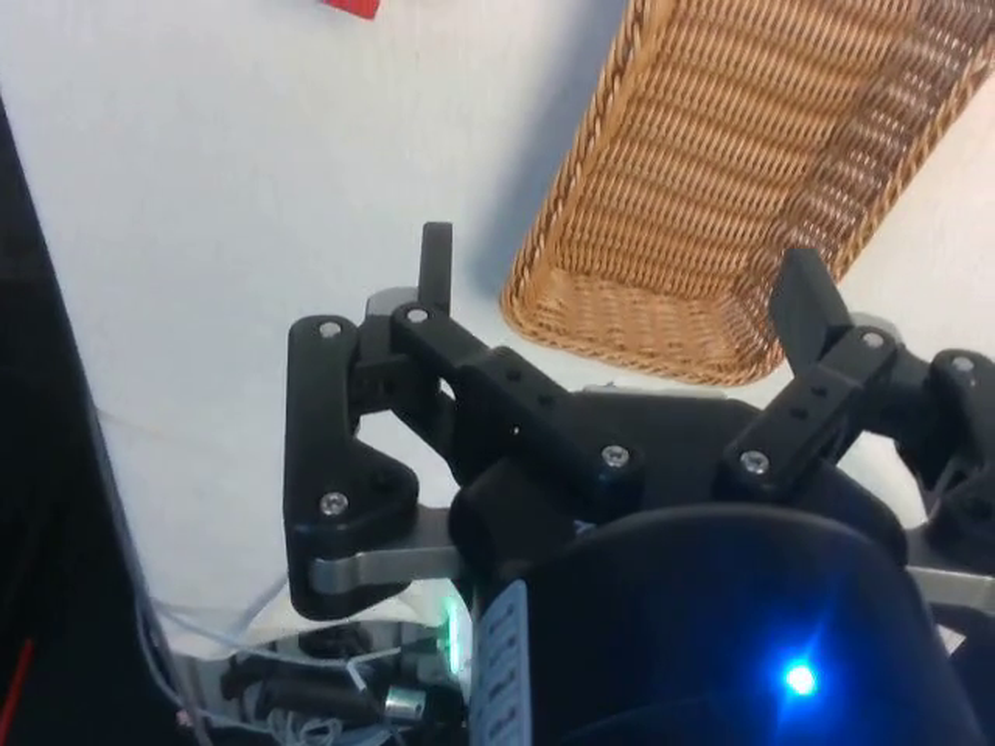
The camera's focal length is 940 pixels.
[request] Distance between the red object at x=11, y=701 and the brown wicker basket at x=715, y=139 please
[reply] 95.5 cm
